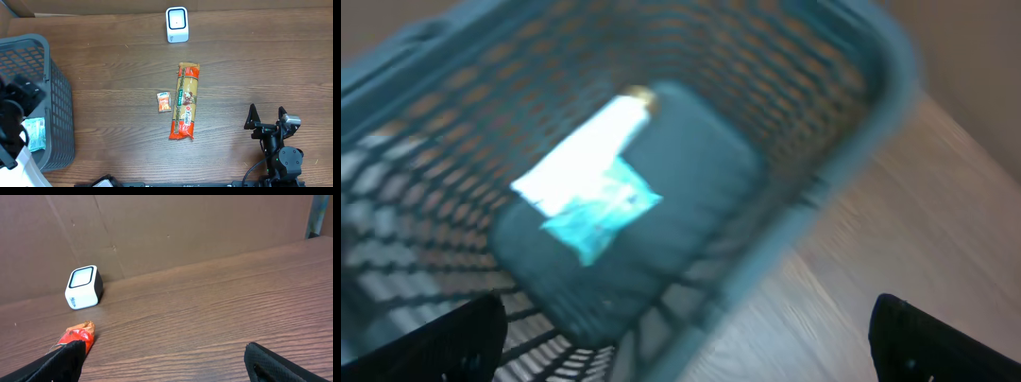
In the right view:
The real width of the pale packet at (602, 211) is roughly 8 cm.
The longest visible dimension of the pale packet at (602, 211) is 13 cm.
